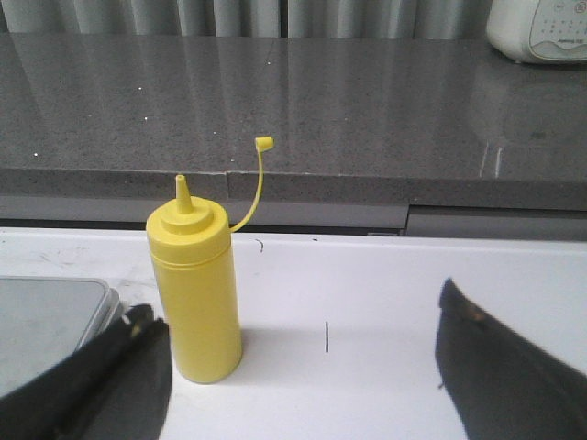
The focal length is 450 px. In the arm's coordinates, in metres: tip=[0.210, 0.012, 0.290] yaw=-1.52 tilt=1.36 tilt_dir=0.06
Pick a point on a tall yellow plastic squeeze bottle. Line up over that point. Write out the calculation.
Tall yellow plastic squeeze bottle: pixel (188, 231)
Going straight down, the gripper lands: below the picture
Gap right in the picture ≈ -0.082 m
Gap up in the picture ≈ 0.183 m
Picture right, in the arm's axes = (cos(yaw), sin(yaw)) = (cos(-1.52), sin(-1.52)) = (0.051, -0.999)
Picture up, in the arm's axes = (-sin(yaw), cos(yaw)) = (0.999, 0.051)
Move = gap right × picture right + gap up × picture up = -0.082 × (0.051, -0.999) + 0.183 × (0.999, 0.051) = (0.179, 0.091) m
Goal = tip + move = (0.210, 0.012) + (0.179, 0.091) = (0.389, 0.103) m
Distance to move = √(0.179² + 0.091²) = 0.201 m
Lined up to begin with (within 0.02 m)? 0.201 ≥ 0.02, so no
